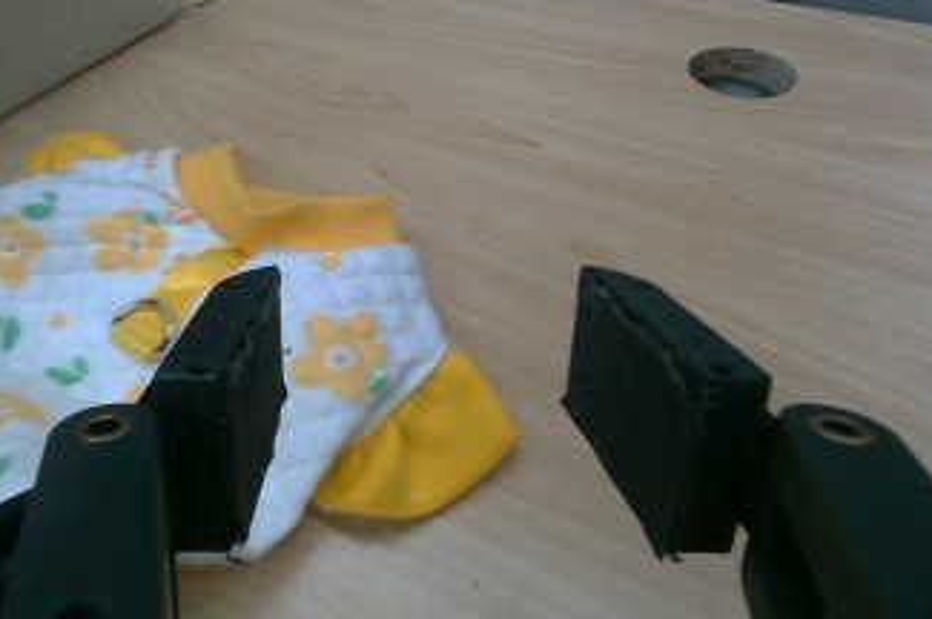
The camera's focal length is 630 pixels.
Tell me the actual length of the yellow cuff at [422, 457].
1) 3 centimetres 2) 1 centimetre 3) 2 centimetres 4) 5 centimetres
4)
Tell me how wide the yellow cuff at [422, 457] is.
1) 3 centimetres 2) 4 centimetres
1)
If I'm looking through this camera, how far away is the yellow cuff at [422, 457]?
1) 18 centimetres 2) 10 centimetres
1)
